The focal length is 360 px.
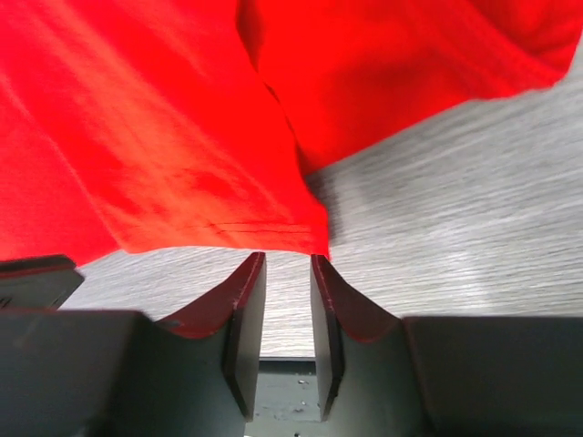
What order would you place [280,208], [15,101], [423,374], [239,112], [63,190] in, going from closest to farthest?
[423,374], [239,112], [280,208], [15,101], [63,190]

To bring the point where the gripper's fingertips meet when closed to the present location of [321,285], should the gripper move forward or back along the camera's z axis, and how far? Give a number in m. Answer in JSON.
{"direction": "back", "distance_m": 0.045}

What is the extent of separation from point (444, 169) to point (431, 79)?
0.037 metres

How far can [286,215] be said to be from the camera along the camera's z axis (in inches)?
7.01

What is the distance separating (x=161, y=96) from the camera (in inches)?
6.46

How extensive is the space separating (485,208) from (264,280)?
0.092 m

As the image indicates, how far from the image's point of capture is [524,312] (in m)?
0.161

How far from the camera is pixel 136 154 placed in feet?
0.644

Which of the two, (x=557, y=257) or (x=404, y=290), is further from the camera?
(x=404, y=290)

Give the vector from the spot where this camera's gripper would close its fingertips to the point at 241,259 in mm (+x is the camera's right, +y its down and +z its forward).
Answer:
(-29, 8, 74)

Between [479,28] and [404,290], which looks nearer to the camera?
[479,28]

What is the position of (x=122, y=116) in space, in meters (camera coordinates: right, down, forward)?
(-0.088, -0.052, 0.184)

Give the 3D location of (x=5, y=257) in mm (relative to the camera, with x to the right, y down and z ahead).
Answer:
(-289, 39, 356)

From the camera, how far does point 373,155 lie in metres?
0.149

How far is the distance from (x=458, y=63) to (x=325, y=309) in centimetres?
8.5

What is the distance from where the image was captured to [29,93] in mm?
198

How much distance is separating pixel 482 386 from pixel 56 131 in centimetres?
24.4

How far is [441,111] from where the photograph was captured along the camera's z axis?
127 millimetres

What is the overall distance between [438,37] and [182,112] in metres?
0.111

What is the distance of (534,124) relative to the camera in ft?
0.388

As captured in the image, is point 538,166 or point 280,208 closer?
point 538,166

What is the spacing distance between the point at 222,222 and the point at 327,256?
0.062 meters

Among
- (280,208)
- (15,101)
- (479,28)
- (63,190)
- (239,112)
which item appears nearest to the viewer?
(479,28)

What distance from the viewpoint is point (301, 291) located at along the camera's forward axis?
0.717 ft

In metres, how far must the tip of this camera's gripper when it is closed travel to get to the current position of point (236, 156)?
0.055

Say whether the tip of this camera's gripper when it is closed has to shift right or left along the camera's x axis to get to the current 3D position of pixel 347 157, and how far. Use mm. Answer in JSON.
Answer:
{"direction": "right", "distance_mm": 26}

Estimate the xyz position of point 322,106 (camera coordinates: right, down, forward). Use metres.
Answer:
(0.011, -0.043, 0.139)
